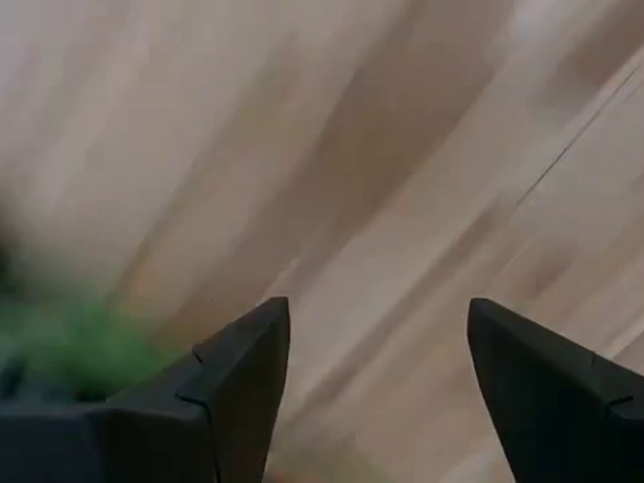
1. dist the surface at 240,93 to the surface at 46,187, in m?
Around 0.096 m, point to point.
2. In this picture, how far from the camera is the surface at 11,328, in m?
I'd estimate 0.200 m.
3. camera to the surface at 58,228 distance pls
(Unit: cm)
That's 19.7 cm.
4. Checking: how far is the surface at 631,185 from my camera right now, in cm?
It's roughly 16.4 cm from the lens.
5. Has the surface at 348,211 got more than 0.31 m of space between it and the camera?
No
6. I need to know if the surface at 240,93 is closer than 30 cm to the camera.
Yes
